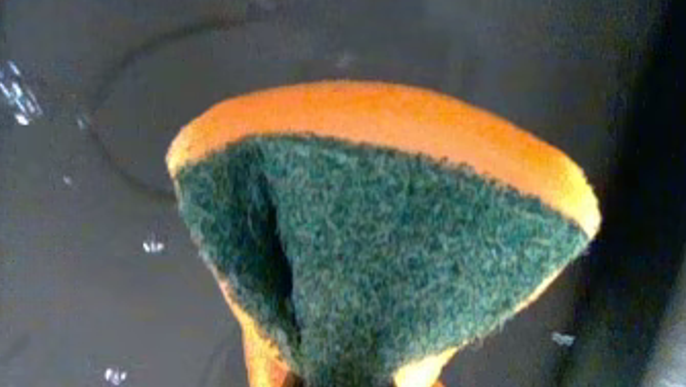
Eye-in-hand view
Query: The surface at (136,254) is how far from the camera?
Result: 18.3 cm
Query: From the camera, how far is the surface at (525,175)?
Result: 8.6 cm
Query: Could you estimate how far the surface at (373,189) is from the camera?
Result: 8.1 cm
Query: Estimate the camera's range to the surface at (289,248).
Result: 8.3 cm
